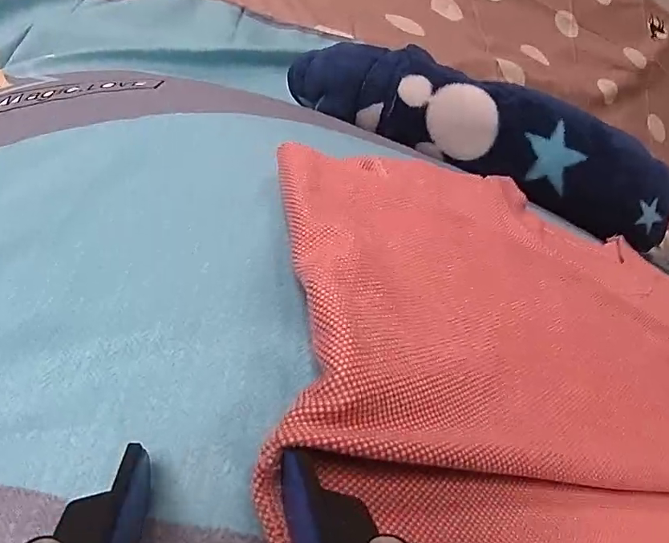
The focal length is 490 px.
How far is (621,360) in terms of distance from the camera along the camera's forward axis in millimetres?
210

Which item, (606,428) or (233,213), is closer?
(606,428)

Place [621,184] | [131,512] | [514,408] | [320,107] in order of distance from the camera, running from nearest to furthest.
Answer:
[131,512] < [514,408] < [621,184] < [320,107]

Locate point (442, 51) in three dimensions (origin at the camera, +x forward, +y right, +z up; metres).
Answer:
(0.721, 0.187, 0.347)

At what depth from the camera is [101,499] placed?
0.081 metres

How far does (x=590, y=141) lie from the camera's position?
1.170 ft

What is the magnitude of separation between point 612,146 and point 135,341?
0.384m

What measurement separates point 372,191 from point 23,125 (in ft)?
0.873

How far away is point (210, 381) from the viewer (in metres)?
0.141

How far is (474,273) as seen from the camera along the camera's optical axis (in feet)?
0.675

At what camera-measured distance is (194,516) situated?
0.108 metres

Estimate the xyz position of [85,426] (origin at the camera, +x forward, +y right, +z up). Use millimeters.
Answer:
(121, -69, -43)

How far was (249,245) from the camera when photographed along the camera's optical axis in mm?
195

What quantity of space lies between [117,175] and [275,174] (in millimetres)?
82

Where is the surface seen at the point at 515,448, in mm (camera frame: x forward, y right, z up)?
(142, 60, -53)

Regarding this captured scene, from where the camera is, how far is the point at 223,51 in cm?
50.7

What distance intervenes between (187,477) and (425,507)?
0.211ft

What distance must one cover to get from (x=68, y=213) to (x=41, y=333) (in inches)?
3.31

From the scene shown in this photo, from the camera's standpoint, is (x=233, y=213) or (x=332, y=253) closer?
(x=332, y=253)

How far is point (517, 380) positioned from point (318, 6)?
67.6cm

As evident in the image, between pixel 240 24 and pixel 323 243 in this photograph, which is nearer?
pixel 323 243

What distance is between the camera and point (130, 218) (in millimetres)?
204

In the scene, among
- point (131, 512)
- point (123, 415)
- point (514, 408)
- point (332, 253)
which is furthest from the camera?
point (332, 253)
